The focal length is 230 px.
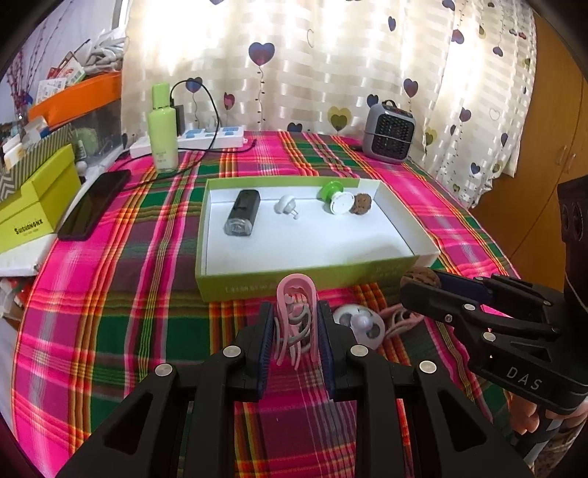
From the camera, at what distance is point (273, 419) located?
0.121m

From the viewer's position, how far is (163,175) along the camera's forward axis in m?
0.319

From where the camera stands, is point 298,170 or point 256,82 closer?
point 298,170

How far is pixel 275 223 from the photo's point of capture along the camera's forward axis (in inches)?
10.10

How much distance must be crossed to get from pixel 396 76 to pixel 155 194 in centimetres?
70.8

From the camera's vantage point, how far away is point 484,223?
30.88 inches

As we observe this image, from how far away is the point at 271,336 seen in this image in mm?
101

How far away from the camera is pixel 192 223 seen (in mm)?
241

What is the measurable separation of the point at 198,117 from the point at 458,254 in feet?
2.136

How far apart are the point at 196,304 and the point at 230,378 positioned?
123mm

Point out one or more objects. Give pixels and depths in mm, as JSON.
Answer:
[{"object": "open green-sided box", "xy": [306, 248], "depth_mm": 236}, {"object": "plaid tablecloth", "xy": [147, 257], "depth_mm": 200}, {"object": "pink clip", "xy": [296, 313], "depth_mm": 117}]

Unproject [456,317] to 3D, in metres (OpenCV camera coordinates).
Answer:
(0.087, 0.036, 0.095)

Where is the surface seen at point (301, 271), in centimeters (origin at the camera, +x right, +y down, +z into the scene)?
(0.6, 1.6, 17.0)

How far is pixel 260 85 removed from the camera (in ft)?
1.448

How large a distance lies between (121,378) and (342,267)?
0.203m

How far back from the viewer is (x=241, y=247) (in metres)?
0.225

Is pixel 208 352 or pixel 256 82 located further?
pixel 256 82

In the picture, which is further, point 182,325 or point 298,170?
point 298,170
